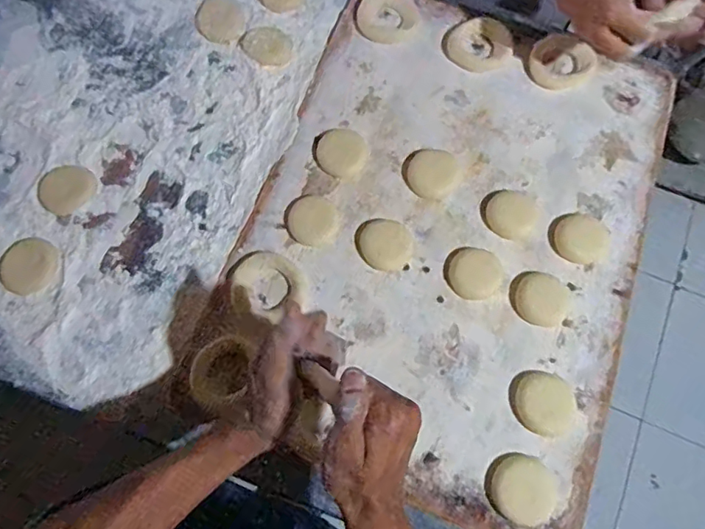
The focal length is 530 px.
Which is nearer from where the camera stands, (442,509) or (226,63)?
(442,509)

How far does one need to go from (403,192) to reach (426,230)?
52 millimetres

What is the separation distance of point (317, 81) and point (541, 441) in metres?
0.462

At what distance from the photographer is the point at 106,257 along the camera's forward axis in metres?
0.565

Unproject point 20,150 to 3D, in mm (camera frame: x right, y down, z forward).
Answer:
(-380, -131, 589)

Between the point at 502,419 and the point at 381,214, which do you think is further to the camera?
the point at 381,214

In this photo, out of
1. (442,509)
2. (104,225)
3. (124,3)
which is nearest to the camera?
(442,509)

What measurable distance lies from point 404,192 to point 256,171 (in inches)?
6.68

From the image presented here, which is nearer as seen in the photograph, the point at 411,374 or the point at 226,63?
the point at 411,374

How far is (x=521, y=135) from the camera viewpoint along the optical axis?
61.9 centimetres

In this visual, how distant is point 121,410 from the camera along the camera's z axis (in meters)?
0.528

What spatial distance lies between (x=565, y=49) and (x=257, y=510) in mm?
609

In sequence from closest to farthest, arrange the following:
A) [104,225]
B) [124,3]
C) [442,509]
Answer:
1. [442,509]
2. [104,225]
3. [124,3]

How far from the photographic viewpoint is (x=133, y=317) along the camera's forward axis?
1.806 ft

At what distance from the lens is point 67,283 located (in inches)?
21.77

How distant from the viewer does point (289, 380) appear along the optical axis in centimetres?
41.7

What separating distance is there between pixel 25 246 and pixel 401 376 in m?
0.426

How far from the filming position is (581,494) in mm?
512

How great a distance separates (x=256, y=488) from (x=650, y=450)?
1256 mm

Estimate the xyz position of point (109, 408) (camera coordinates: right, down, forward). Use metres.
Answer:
(-0.242, 0.142, 0.527)

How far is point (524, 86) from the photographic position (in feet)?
2.072

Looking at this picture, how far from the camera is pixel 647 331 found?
58.85 inches

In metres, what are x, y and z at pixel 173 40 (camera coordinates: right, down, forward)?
(-0.222, -0.277, 0.636)
